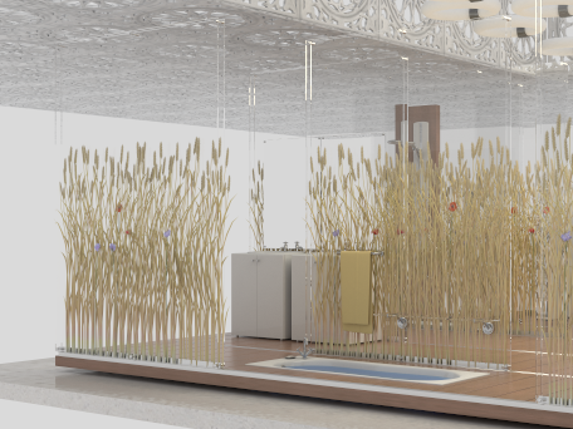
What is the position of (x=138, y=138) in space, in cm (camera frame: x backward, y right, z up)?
(-871, -116, 60)

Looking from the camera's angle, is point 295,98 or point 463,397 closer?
point 463,397

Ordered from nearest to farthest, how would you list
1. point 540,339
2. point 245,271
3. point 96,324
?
point 540,339 < point 96,324 < point 245,271

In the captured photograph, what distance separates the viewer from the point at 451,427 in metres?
6.84

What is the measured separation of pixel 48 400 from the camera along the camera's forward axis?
833cm

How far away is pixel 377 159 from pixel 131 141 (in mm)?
1952

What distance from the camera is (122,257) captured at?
881cm

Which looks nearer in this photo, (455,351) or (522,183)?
(455,351)

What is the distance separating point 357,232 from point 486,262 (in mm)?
1158

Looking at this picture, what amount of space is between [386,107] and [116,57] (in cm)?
219

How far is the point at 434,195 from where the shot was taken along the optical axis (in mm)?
8542

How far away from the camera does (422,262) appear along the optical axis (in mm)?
8601

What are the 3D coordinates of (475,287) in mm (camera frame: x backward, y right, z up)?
(-8326, 1400, -546)

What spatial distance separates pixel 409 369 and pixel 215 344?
146 centimetres

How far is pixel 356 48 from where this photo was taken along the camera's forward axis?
29.5 feet

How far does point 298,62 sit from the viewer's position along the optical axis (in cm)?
1183

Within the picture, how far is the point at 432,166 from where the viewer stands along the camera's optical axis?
337 inches

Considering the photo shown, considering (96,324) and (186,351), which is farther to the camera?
(96,324)

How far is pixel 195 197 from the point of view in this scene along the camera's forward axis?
27.4 ft

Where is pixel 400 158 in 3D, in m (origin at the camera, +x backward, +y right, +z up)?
(-8.73, 0.88, 0.43)

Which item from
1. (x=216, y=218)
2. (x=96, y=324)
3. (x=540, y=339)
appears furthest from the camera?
(x=96, y=324)

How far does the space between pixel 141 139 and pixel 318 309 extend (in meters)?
2.02

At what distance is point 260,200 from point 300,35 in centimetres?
182
